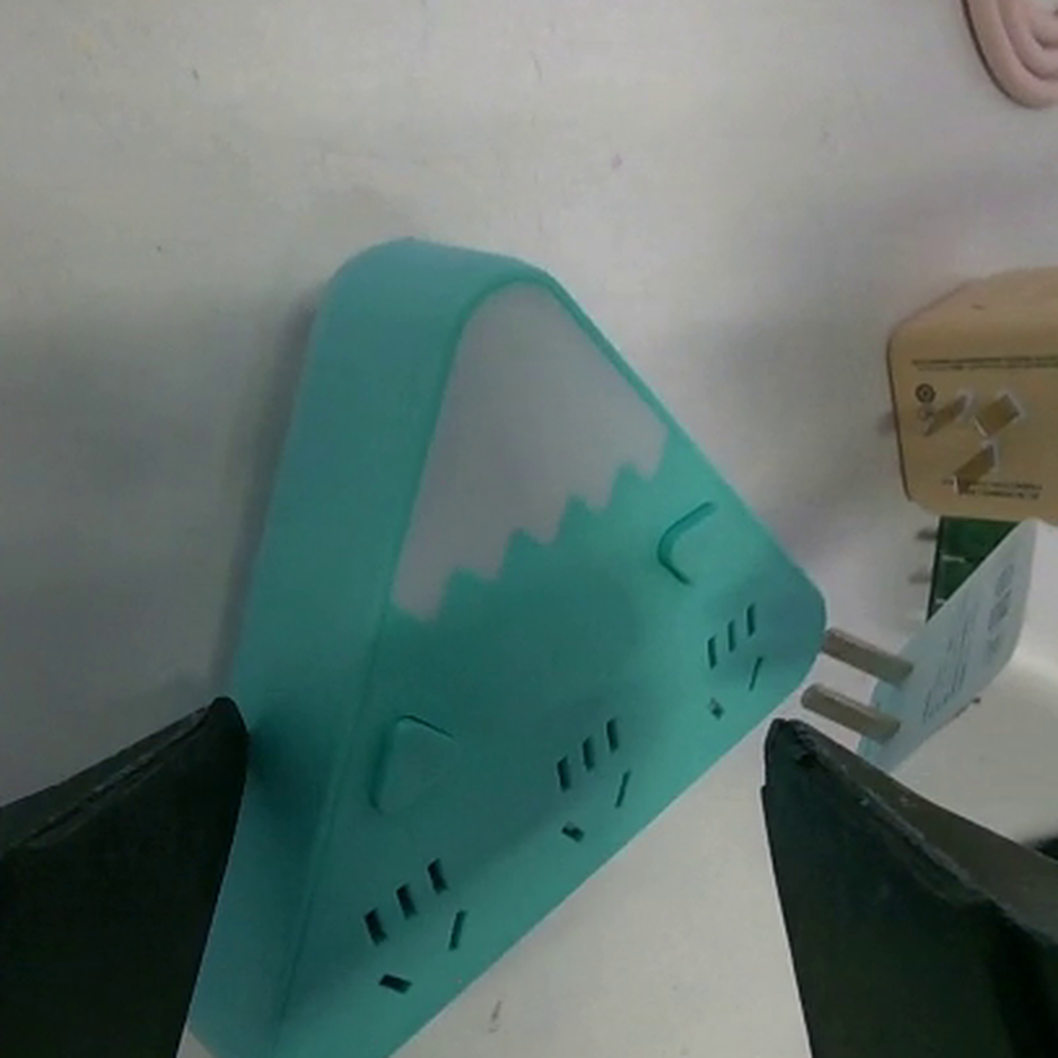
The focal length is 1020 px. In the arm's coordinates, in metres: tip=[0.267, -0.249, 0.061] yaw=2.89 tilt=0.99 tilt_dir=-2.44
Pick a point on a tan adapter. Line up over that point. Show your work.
Tan adapter: pixel (1038, 382)
Spot straight below the gripper: (479, 730)
Error right in the picture ~ 0.171 m
Error up in the picture ~ 0.062 m
Picture right, in the arm's axes = (cos(yaw), sin(yaw)) = (cos(2.89), sin(2.89)) = (-0.969, 0.249)
Picture up, in the arm's axes = (-sin(yaw), cos(yaw)) = (-0.249, -0.969)
Move = error right * picture right + error up * picture up = 0.171 * (-0.969, 0.249) + 0.062 * (-0.249, -0.969) = (-0.181, -0.017) m
Goal = tip + move = (0.267, -0.249) + (-0.181, -0.017) = (0.086, -0.266) m
Length of the move = sqrt((-0.181)**2 + (-0.017)**2) = 0.182 m
Already lined up (within 0.02 m)? 0.182 >= 0.02, so no
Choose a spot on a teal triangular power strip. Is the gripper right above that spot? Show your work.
Teal triangular power strip: pixel (525, 615)
Spot straight below the gripper: (479, 730)
Error right in the picture ~ 0.006 m
Error up in the picture ~ 0.017 m
Picture right, in the arm's axes = (cos(yaw), sin(yaw)) = (cos(2.89), sin(2.89)) = (-0.969, 0.249)
Picture up, in the arm's axes = (-sin(yaw), cos(yaw)) = (-0.249, -0.969)
Move = error right * picture right + error up * picture up = 0.006 * (-0.969, 0.249) + 0.017 * (-0.249, -0.969) = (-0.010, -0.015) m
Goal = tip + move = (0.267, -0.249) + (-0.010, -0.015) = (0.257, -0.264) m
Length of the move = sqrt((-0.010)**2 + (-0.015)**2) = 0.018 m
Lined up (within 0.02 m)? 0.018 < 0.02, so yes
